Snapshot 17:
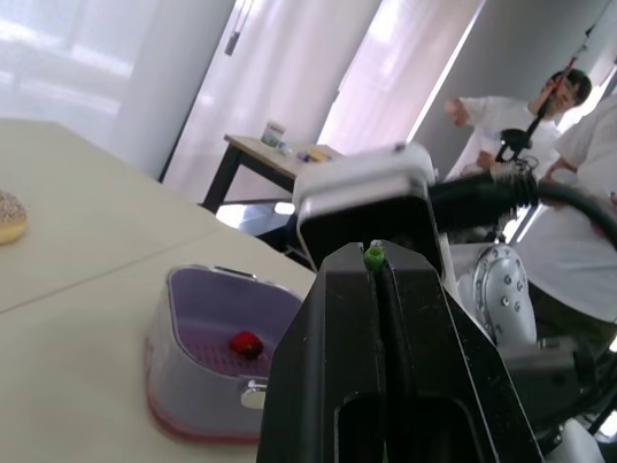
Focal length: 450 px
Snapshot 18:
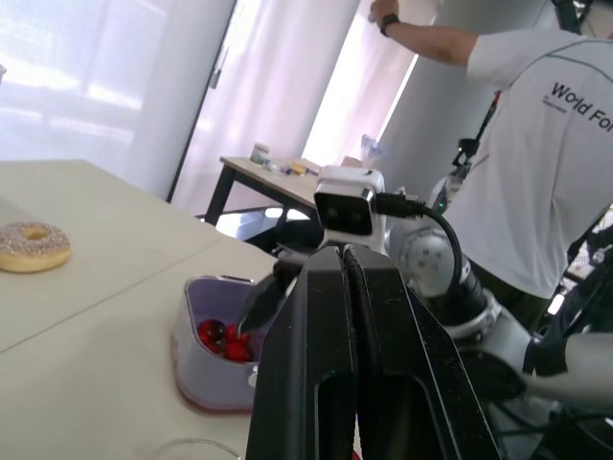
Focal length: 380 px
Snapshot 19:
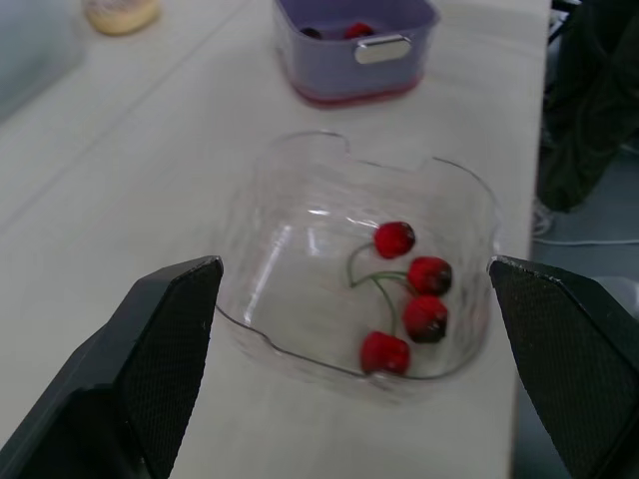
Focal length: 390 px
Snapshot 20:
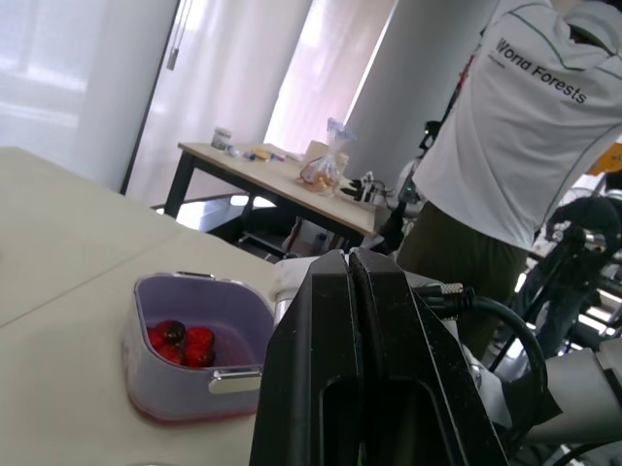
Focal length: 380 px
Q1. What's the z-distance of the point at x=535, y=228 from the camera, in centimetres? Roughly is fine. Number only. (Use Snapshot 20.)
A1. 93

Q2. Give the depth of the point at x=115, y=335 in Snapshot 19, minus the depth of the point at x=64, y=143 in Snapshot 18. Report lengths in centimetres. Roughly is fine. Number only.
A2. -85

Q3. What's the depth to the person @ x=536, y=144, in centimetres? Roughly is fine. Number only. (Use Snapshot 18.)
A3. 83

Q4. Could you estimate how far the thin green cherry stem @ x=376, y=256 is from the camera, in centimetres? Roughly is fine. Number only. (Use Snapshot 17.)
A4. 8

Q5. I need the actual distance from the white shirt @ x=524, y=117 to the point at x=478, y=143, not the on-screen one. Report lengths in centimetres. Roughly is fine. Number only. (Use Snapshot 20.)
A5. 12

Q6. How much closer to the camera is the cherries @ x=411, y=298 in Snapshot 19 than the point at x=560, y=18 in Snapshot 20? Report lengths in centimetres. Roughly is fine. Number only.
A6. 61

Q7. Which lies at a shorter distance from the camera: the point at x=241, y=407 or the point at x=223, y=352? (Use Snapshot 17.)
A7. point at x=241, y=407

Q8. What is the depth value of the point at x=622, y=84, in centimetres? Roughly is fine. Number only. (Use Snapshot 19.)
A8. 77

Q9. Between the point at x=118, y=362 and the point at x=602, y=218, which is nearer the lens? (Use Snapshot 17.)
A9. point at x=602, y=218

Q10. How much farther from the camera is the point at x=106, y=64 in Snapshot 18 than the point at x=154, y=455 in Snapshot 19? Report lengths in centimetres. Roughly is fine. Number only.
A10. 87

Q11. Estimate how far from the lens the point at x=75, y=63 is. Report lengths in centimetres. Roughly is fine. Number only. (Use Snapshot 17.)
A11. 96

